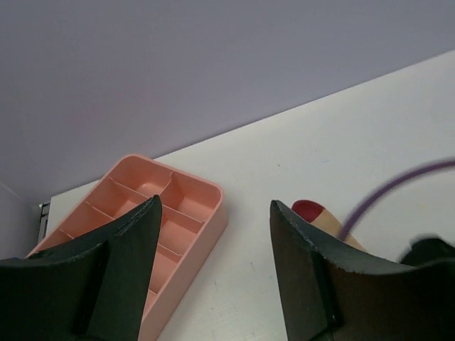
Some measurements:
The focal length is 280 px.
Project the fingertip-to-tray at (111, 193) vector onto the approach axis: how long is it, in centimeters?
22 centimetres.
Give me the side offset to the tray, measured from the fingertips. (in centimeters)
22 centimetres to the left.
